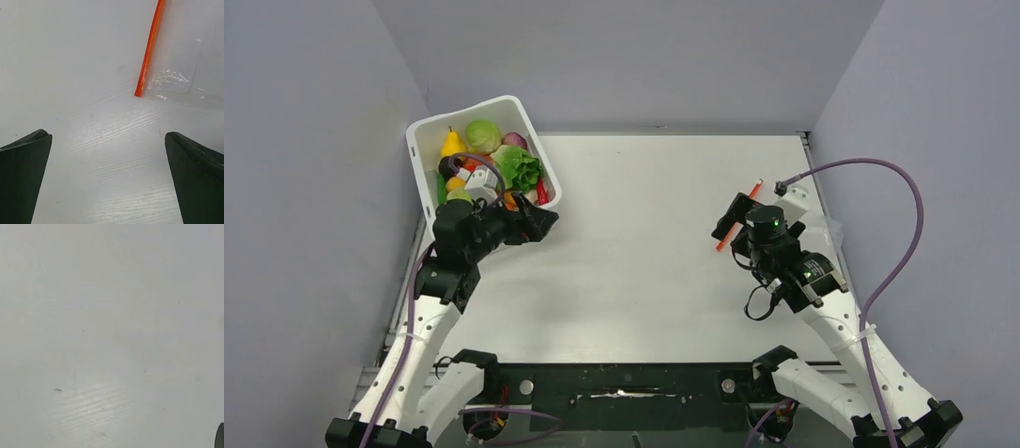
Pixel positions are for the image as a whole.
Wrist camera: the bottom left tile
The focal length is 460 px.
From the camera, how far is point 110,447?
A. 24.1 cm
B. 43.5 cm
B. 43.5 cm
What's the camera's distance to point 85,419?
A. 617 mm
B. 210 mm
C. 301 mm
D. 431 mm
D. 431 mm
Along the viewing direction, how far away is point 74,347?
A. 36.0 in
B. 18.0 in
B. 18.0 in
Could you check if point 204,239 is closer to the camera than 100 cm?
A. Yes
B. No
A. Yes
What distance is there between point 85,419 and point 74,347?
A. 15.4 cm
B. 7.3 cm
B. 7.3 cm
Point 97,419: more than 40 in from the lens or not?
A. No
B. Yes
A. No
